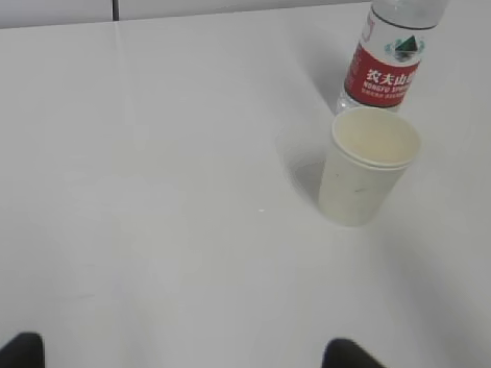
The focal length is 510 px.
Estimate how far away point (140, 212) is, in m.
0.458
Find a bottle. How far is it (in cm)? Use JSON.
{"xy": [389, 56], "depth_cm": 48.7}
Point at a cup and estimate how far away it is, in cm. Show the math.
Pixel: (365, 165)
Opposite edges: (357, 226), (380, 109)
Size in pixels = sqrt((380 - 357)^2 + (226 - 109)^2) = 119 px
Physical size: about 10.0 cm
Depth = focal length * physical size / size in pixels = 510 * 10.0 / 119 = 42.9 cm
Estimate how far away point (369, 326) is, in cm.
38.4
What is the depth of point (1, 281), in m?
0.403
